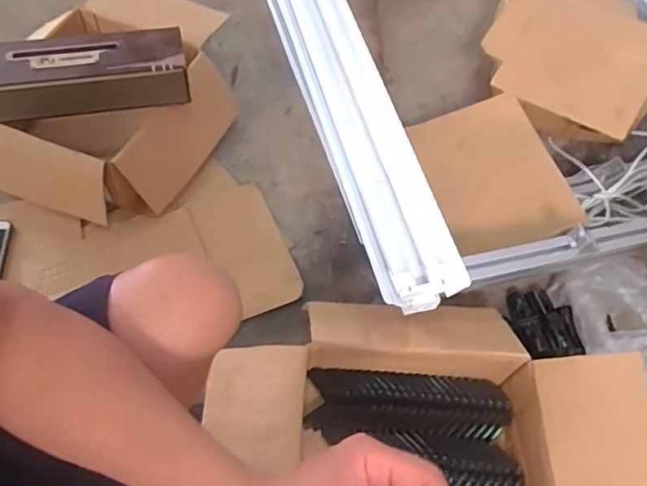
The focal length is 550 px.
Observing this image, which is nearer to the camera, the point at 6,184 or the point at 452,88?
the point at 6,184

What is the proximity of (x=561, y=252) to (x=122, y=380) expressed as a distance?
0.688 meters

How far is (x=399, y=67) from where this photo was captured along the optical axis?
4.191ft

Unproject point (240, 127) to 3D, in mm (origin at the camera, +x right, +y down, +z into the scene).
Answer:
(-170, -236, 1126)

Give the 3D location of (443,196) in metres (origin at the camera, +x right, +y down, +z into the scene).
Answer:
(0.222, -0.087, 1.033)

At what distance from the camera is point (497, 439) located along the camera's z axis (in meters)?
0.820

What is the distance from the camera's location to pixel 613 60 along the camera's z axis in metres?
1.096

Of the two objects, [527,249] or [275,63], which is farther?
[275,63]

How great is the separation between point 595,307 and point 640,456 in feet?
0.853

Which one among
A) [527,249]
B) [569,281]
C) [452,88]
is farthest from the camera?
[452,88]

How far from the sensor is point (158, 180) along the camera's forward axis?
107.2 centimetres

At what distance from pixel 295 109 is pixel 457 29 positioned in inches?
18.67

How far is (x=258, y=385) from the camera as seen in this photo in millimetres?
732

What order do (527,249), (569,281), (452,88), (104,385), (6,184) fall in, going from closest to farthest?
(104,385)
(527,249)
(569,281)
(6,184)
(452,88)

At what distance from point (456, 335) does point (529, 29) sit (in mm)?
711

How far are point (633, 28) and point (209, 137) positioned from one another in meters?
0.891

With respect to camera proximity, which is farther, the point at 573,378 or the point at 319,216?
the point at 319,216

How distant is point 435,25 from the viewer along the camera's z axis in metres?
1.343

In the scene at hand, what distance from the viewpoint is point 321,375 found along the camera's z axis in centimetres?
84.7

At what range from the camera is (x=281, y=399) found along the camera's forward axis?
28.21 inches

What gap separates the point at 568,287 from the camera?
93.6cm

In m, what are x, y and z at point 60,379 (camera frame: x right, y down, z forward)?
(-0.185, 0.096, 0.385)

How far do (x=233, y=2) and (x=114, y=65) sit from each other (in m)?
0.507
